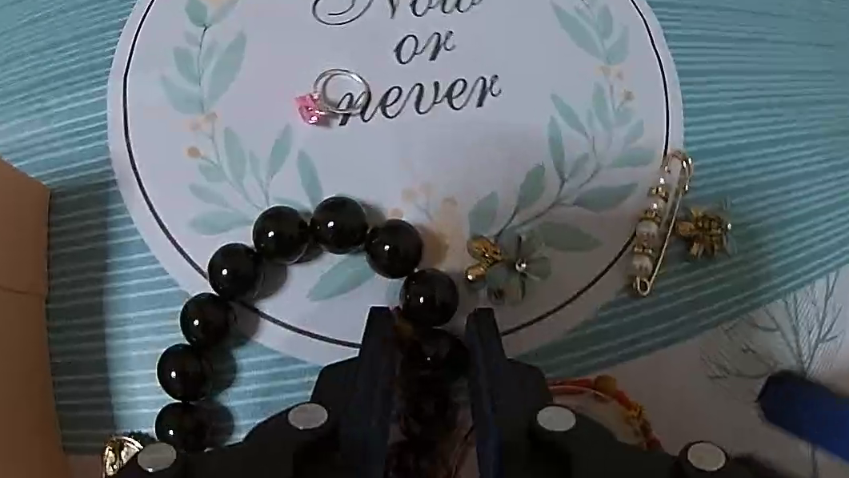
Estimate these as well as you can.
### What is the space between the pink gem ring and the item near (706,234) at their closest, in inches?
4 inches

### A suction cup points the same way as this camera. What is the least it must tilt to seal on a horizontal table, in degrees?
14°

